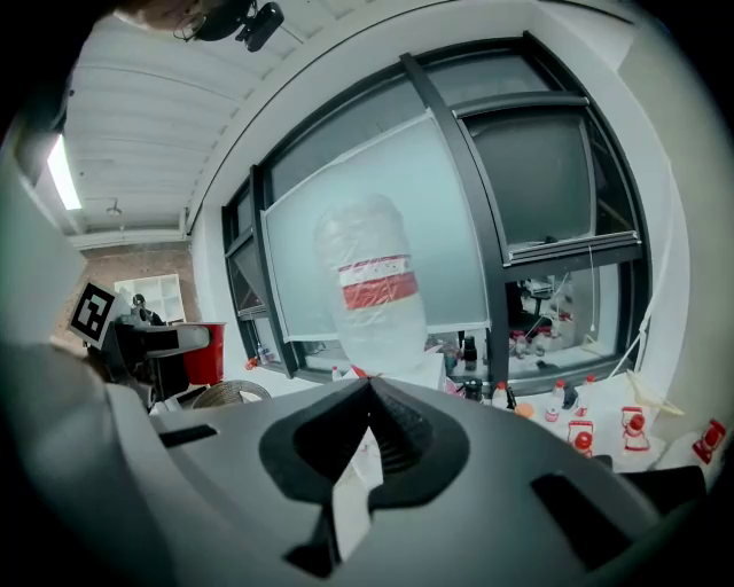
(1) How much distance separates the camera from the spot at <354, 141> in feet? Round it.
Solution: Roughly 3 feet from the viewpoint.
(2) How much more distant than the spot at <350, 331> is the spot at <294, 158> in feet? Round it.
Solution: Close to 3 feet.
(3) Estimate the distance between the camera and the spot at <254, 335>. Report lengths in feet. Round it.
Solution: Roughly 7 feet from the viewpoint.
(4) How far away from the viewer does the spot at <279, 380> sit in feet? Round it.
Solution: Approximately 5 feet.
